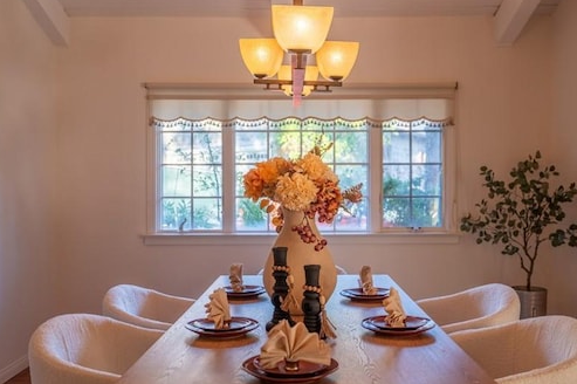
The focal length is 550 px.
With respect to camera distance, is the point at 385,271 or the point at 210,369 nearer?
the point at 210,369

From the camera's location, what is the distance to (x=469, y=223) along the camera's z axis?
403 cm

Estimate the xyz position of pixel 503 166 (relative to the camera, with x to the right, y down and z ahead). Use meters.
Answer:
(1.64, -0.19, 4.17)

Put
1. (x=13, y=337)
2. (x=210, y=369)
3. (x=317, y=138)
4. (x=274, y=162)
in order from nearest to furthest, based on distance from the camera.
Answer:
1. (x=210, y=369)
2. (x=274, y=162)
3. (x=13, y=337)
4. (x=317, y=138)

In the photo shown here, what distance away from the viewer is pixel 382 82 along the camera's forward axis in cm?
414

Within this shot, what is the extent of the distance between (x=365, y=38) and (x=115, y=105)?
196cm

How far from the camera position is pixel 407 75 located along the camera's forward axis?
13.6ft

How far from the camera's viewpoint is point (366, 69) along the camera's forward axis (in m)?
4.15

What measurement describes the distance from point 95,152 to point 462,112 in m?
2.80

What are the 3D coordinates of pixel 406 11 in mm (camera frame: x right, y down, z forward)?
(880, -1345, 4091)

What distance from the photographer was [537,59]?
414 centimetres

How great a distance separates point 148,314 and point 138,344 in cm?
61

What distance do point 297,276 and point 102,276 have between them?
2731 mm

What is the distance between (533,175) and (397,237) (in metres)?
1.12

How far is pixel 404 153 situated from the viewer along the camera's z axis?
14.0 ft

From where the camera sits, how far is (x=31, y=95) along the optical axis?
3.81 m

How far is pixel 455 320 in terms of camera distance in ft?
8.42

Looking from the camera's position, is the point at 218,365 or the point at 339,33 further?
the point at 339,33

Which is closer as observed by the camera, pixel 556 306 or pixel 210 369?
pixel 210 369

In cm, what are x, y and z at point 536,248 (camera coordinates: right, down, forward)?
(174, 40, 384)

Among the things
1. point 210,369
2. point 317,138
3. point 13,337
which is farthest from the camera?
point 317,138

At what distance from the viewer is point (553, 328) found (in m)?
1.84

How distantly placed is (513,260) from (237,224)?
6.99 feet
